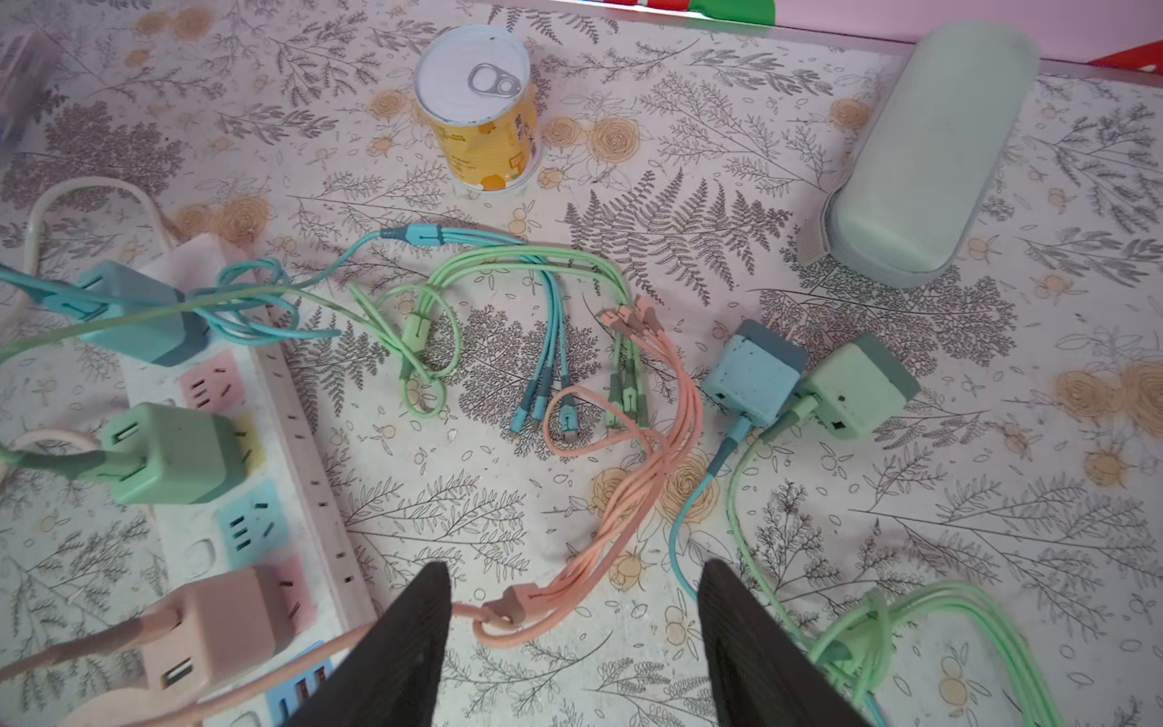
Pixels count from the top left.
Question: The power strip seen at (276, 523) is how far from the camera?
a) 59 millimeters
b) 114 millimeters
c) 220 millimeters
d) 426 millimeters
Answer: c) 220 millimeters

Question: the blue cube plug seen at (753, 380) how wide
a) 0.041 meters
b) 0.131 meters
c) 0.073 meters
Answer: a) 0.041 meters

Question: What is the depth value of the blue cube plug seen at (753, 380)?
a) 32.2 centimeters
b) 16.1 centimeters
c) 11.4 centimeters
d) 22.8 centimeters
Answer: d) 22.8 centimeters

